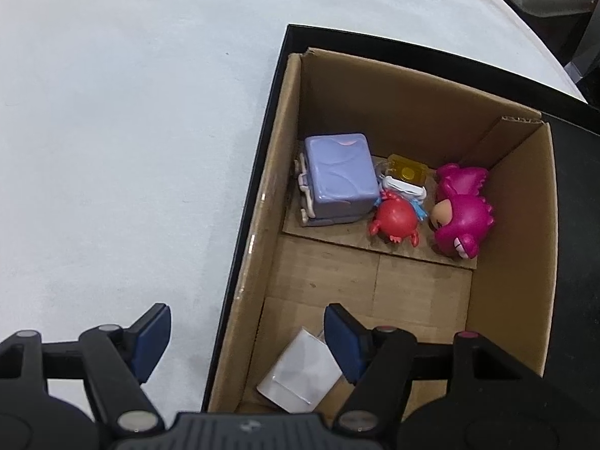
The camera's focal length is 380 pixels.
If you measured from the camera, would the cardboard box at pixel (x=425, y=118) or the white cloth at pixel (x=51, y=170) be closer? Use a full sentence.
Comparing how far the cardboard box at pixel (x=425, y=118) and the white cloth at pixel (x=51, y=170) are from the camera, the nearer is the cardboard box.
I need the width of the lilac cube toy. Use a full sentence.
The width across the lilac cube toy works out to 44 mm.
